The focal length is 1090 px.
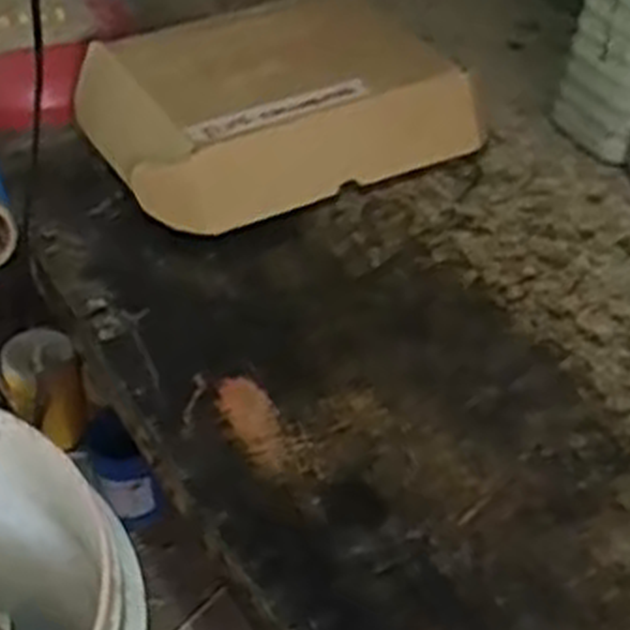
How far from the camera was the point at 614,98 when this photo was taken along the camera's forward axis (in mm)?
985

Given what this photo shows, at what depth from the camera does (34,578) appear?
915 millimetres

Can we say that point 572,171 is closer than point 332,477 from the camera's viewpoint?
No

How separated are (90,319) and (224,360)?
0.114 meters

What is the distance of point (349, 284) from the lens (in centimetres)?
87.3

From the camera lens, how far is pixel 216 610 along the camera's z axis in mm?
1255

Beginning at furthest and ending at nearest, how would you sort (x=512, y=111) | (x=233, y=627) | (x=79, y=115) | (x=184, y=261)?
(x=233, y=627) > (x=512, y=111) > (x=79, y=115) > (x=184, y=261)

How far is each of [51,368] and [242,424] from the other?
656mm

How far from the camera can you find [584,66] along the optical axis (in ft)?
3.294

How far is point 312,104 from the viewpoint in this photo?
913 mm

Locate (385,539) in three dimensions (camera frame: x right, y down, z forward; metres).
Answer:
(0.044, 0.141, 0.682)

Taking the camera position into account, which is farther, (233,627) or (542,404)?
(233,627)

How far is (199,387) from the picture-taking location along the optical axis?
773 mm

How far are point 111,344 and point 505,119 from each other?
0.473m

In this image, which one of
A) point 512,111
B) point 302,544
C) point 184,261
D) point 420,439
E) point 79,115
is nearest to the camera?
point 302,544

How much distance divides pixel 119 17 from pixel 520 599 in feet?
2.385

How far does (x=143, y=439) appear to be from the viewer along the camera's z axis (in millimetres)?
763

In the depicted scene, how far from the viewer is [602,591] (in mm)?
658

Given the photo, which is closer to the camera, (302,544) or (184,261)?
(302,544)

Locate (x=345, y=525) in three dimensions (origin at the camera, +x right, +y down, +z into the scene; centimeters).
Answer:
(1.9, 13.4, 68.7)

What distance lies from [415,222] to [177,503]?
13.26 inches

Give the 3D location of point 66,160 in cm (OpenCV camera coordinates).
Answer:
(-22.2, -13.7, 97.6)

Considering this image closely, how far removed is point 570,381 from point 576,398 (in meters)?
0.018
